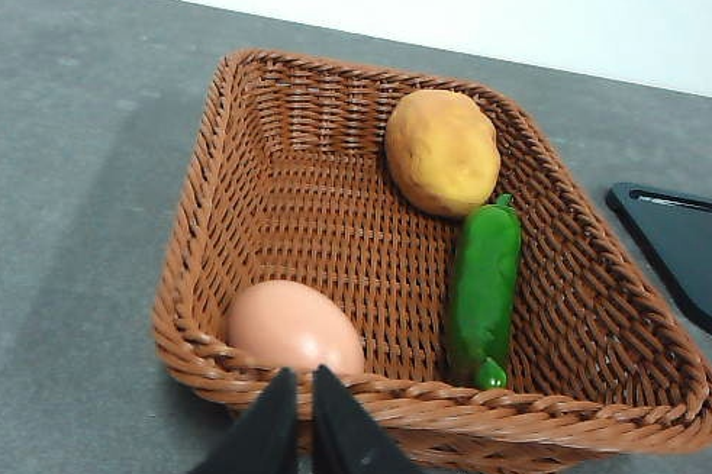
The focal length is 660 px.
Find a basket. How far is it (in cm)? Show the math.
Location: (209, 213)
Edge pixels: (179, 208), (686, 332)
Span in the image = √((686 - 179)² + (332 - 208)²) = 522 px
Actual span ≈ 19.9 cm
Distance = focal length · actual span / span in the image = 660 · 19.9 / 522 = 25.2 cm
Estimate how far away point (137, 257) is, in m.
0.329
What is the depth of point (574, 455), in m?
0.235
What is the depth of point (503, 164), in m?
0.397
